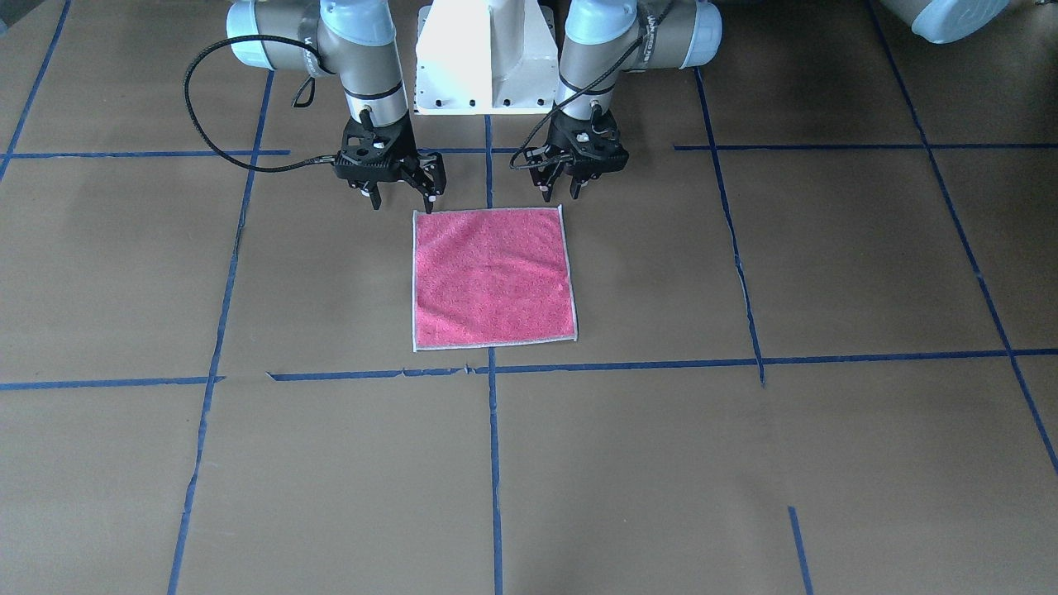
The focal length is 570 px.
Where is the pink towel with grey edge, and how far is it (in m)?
(483, 277), 0.888 m
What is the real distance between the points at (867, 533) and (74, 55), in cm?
151.4
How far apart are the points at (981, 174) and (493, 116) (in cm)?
88.1
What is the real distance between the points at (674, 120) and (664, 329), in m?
0.418
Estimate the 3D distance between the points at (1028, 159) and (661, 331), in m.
0.791
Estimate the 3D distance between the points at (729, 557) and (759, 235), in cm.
50.4
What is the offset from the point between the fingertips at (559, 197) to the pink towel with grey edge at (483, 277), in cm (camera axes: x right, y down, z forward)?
-11.9, 13.0, -3.7
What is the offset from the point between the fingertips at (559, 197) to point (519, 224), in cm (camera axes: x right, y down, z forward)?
-6.4, 4.2, 0.5
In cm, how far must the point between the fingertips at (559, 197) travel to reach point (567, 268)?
11.7
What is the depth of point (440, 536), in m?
0.743
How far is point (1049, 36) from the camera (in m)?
1.189
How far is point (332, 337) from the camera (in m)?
0.845
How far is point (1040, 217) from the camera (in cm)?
99.2
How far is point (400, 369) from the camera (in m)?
0.829
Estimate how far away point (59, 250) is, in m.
0.881
